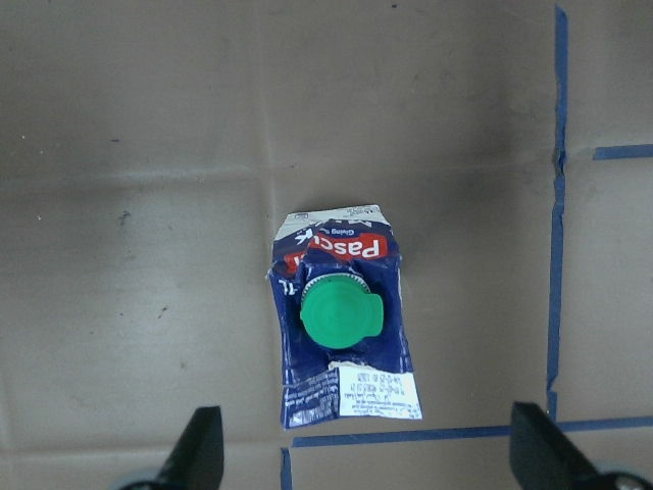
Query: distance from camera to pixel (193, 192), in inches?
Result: 15.0 inches
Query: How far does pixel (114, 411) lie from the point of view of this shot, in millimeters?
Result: 416 millimeters
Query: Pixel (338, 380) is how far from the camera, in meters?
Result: 0.216 meters
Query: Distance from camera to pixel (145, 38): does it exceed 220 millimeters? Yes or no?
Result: yes
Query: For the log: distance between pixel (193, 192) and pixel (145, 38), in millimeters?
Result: 120 millimeters
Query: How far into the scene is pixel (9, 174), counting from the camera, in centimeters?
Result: 37.6 centimeters
